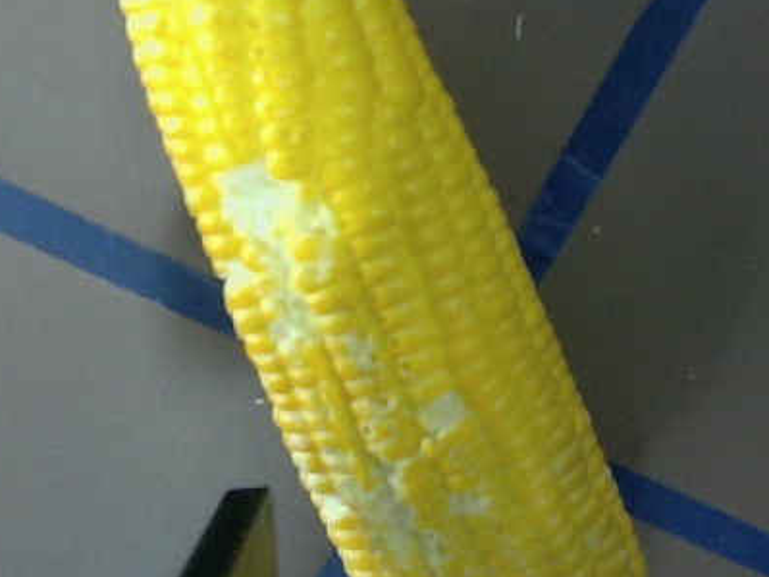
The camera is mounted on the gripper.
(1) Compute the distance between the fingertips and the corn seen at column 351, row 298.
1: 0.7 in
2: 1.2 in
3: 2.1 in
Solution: 3
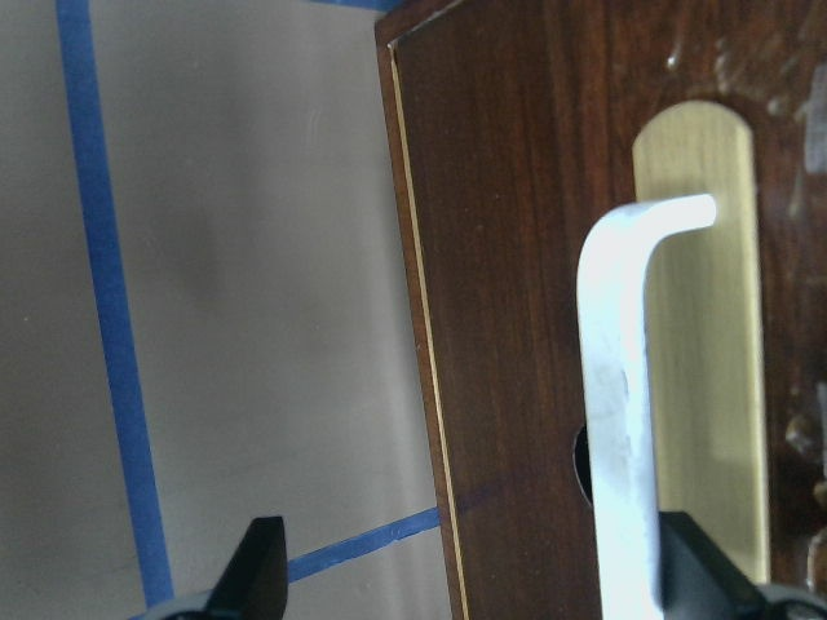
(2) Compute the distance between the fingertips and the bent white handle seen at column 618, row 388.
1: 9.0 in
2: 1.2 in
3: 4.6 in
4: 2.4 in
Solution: 4
